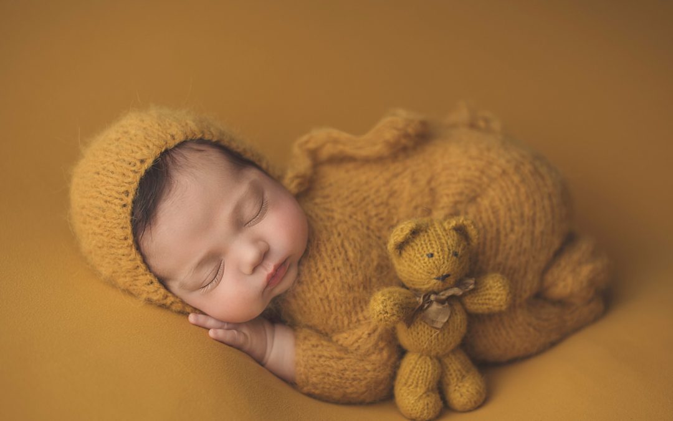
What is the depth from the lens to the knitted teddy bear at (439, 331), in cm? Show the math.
Edges: (429, 219), (429, 420)
Real size across the view ≈ 11.5 cm
Apparent size = 420 - 219 = 201 px
Focal length ≈ 930 px
Distance from the camera = focal length × real size / apparent size = 930 × 11.5 / 201 = 53.2 cm
